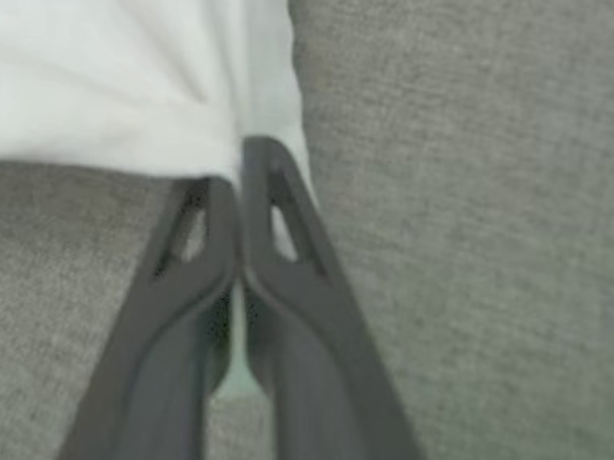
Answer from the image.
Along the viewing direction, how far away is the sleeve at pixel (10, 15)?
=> ~13.6 centimetres
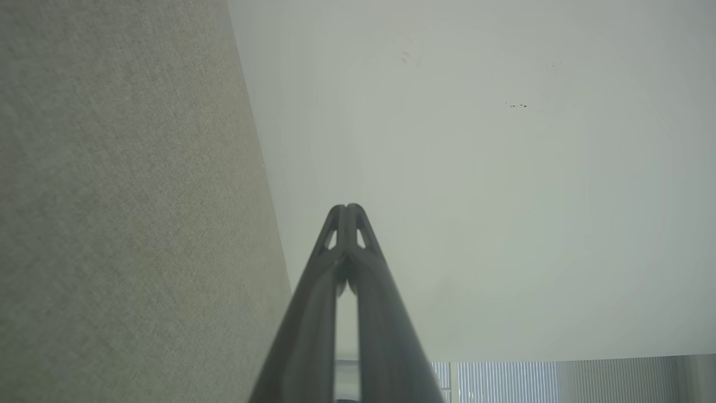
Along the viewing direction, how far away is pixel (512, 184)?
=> ~55.7 centimetres
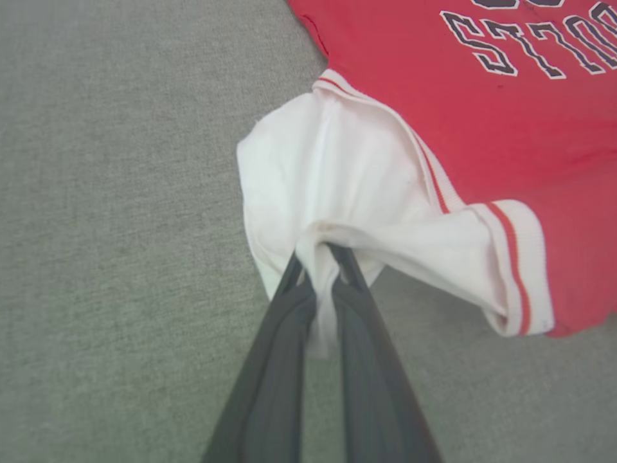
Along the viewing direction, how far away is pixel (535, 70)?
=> ~18.3 centimetres
